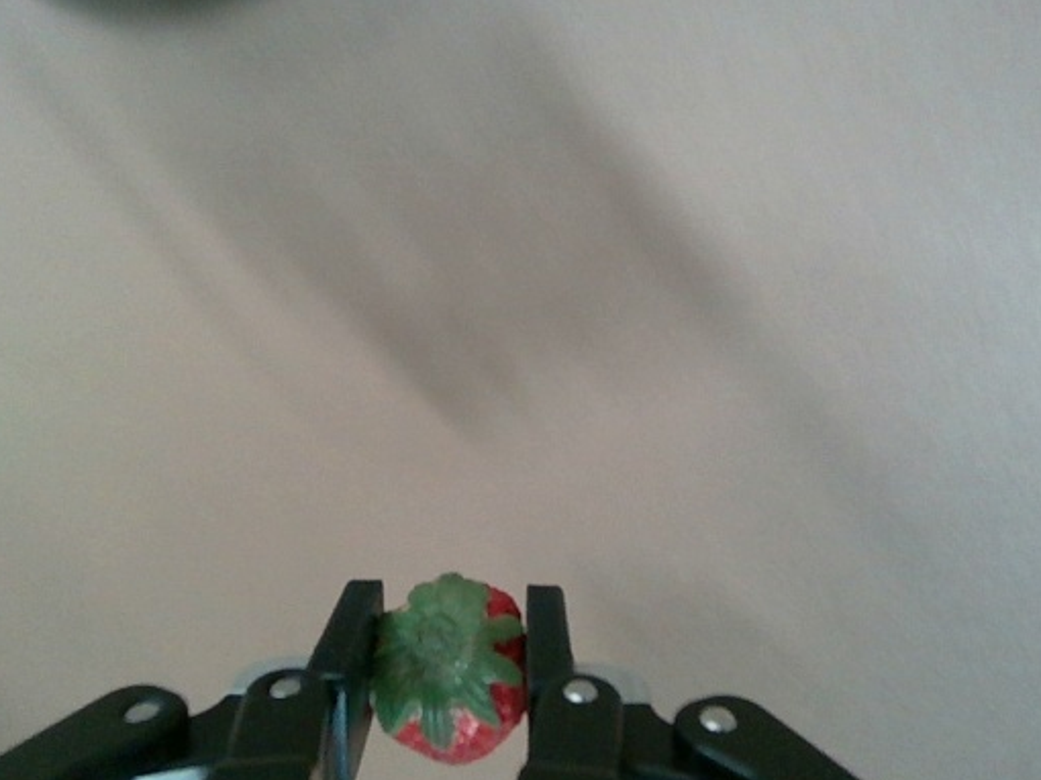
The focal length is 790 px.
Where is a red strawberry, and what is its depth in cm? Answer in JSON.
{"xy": [448, 662], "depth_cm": 13.6}
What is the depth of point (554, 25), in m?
0.193
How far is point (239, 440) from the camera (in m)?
0.270
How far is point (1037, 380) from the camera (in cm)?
18.0
